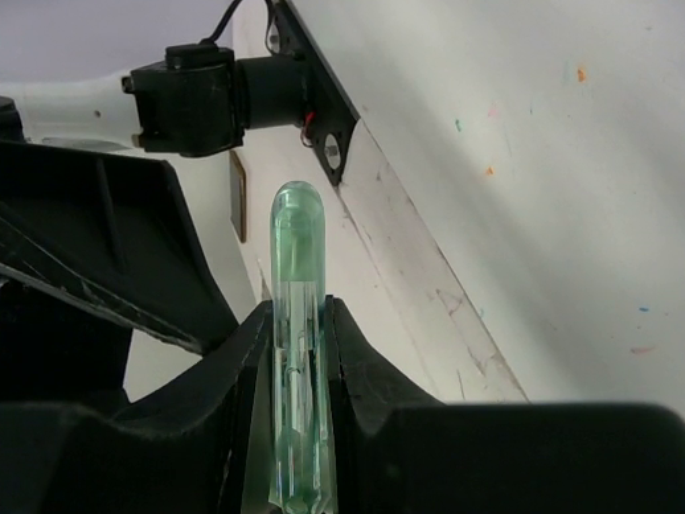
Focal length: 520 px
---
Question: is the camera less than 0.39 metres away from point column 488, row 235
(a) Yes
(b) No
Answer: a

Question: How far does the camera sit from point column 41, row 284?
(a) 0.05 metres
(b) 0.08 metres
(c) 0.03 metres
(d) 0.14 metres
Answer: d

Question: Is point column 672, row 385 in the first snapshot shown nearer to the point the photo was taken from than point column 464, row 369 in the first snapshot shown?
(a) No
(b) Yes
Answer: b

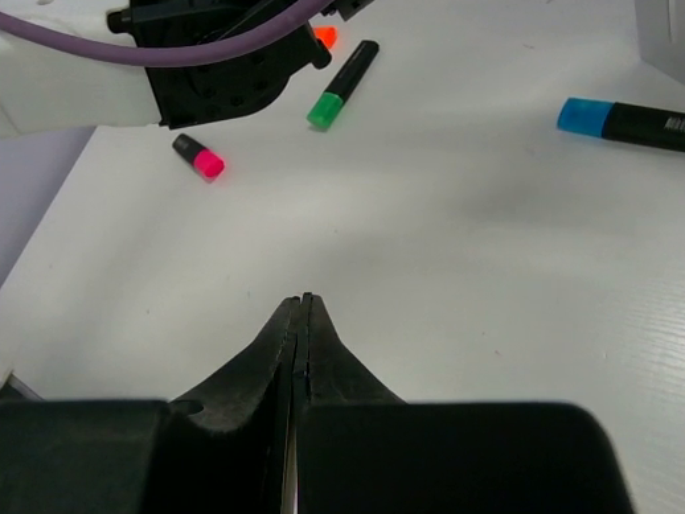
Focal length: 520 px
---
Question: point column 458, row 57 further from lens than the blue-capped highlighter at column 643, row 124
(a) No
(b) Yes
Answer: b

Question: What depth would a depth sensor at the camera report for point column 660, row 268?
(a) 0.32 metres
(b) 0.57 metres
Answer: a

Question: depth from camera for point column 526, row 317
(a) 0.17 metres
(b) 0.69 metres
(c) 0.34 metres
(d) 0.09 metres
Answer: c

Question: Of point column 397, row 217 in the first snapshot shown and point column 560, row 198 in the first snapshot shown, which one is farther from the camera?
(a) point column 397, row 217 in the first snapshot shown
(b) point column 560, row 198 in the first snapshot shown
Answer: a

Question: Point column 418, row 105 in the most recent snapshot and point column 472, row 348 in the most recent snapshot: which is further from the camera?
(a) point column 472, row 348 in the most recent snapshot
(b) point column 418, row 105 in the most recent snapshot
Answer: b

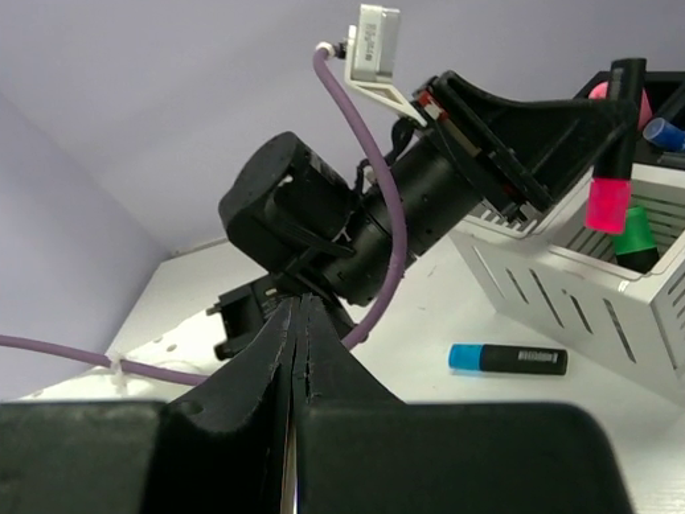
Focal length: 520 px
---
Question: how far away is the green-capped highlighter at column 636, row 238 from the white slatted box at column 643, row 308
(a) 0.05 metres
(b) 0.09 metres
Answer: b

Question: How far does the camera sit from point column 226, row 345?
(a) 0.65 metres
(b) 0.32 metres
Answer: b

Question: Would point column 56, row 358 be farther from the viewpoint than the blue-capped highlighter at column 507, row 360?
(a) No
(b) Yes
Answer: b

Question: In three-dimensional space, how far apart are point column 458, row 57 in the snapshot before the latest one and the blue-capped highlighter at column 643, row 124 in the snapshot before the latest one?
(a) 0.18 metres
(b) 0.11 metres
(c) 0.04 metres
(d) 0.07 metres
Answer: a

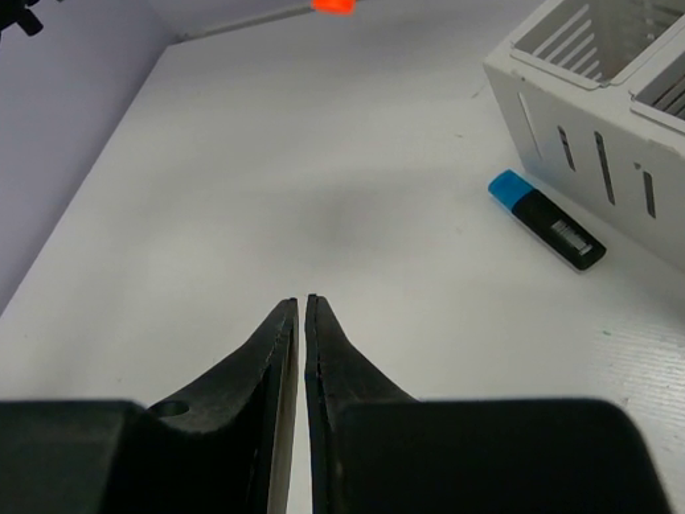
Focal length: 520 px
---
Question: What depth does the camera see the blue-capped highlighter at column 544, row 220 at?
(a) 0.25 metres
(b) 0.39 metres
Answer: b

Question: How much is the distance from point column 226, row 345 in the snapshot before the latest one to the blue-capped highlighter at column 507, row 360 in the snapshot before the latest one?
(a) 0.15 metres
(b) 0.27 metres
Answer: b

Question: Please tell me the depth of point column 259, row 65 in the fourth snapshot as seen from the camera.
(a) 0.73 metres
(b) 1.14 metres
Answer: a

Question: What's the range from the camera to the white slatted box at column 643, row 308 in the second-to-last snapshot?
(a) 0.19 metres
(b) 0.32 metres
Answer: b

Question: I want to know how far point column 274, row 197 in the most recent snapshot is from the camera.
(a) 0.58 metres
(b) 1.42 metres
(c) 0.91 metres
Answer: a

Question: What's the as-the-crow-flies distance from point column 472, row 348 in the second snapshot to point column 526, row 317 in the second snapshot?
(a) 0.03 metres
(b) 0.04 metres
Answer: b

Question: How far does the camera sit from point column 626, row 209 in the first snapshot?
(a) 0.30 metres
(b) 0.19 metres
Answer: b

